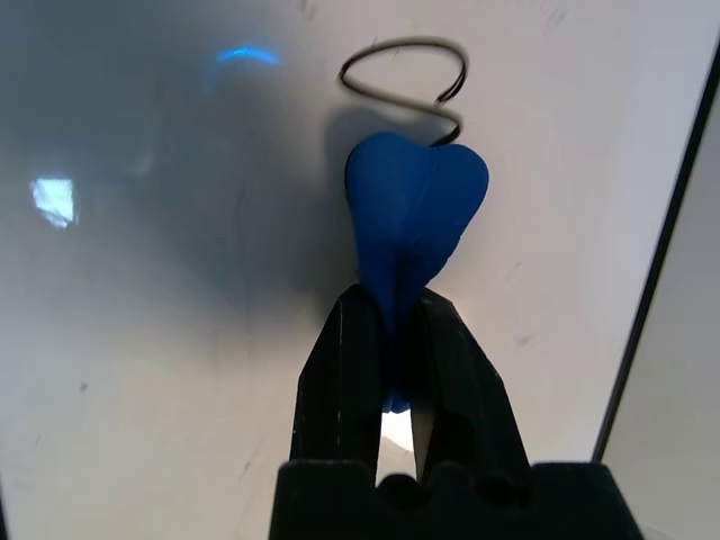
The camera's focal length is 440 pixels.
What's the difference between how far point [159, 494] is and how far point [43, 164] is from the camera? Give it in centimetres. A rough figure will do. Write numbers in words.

three centimetres

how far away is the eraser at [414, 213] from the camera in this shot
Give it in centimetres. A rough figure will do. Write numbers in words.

eleven centimetres

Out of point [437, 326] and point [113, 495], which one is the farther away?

point [113, 495]

